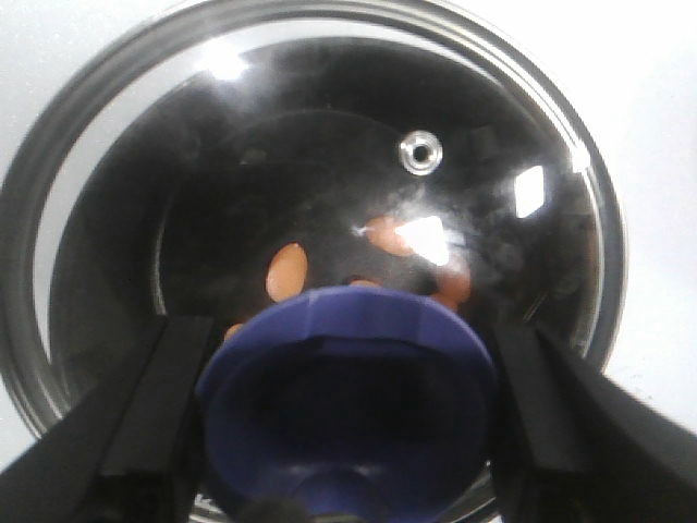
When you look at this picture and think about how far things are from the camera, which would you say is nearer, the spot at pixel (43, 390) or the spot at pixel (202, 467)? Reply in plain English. Pretty sure it's the spot at pixel (202, 467).
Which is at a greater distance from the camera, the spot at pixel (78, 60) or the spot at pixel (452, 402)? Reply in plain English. The spot at pixel (78, 60).
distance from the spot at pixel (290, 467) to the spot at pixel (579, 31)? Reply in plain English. That's roughly 240 mm.
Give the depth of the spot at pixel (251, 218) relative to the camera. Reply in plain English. The spot at pixel (251, 218) sits about 251 mm away.
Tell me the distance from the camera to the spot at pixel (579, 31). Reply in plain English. The spot at pixel (579, 31) sits about 252 mm away.
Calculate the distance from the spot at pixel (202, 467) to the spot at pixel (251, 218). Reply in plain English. Roughly 167 mm.
